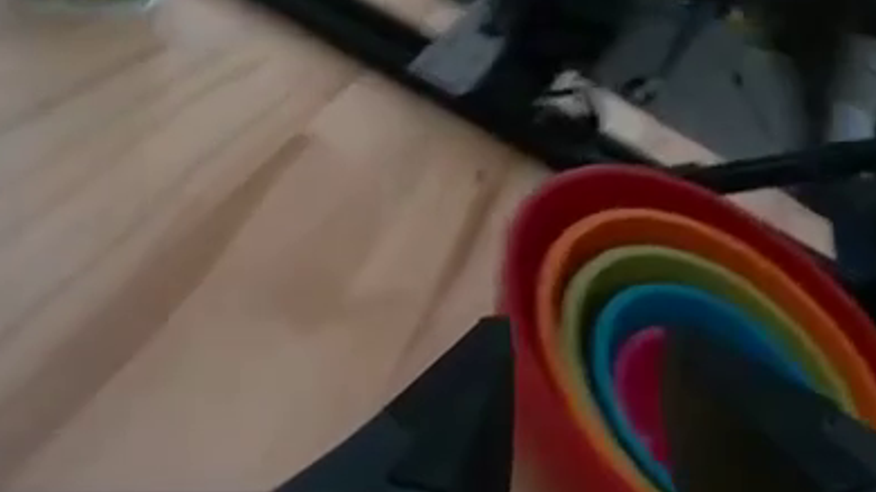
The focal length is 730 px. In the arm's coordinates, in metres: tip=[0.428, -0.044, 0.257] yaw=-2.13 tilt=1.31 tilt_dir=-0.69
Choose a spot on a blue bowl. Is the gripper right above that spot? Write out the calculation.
Blue bowl: at (654, 304)
Where the gripper would land: below the image
Gap right in the image: about 0.150 m
Gap up in the image: about 0.243 m
Image right, in the arm's axes = (cos(yaw), sin(yaw)) = (cos(-2.13), sin(-2.13)) = (-0.531, -0.848)
Image up, in the arm's axes = (-sin(yaw), cos(yaw)) = (0.848, -0.531)
Move = gap right * image right + gap up * image up = 0.150 * (-0.531, -0.848) + 0.243 * (0.848, -0.531) = (0.126, -0.256) m
Target = tip + move = (0.428, -0.044) + (0.126, -0.256) = (0.554, -0.300) m
Distance to move = sqrt(0.126^2 + (-0.256)^2) = 0.285 m
Lined up (within 0.02 m)? 0.285 >= 0.02, so no
